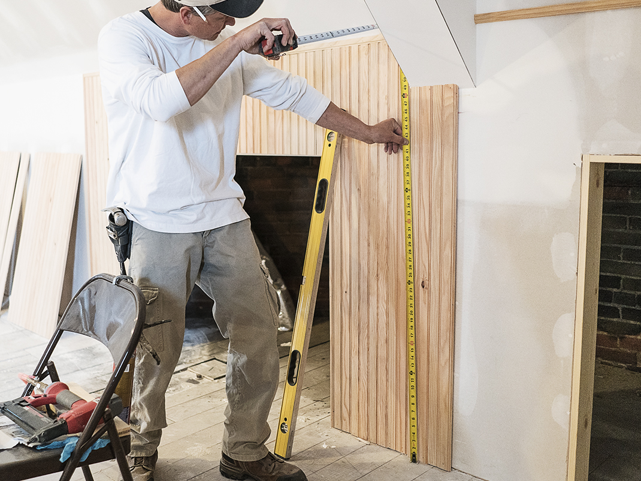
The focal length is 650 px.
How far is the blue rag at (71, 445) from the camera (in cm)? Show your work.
Edge pixels: (36, 447), (109, 442)
Actual size ≈ 17.8 cm
Apparent size = √((109 - 36)² + (447 - 442)²) = 73 px
Depth = focal length · actual size / apparent size = 650 · 17.8 / 73 = 158.5 cm
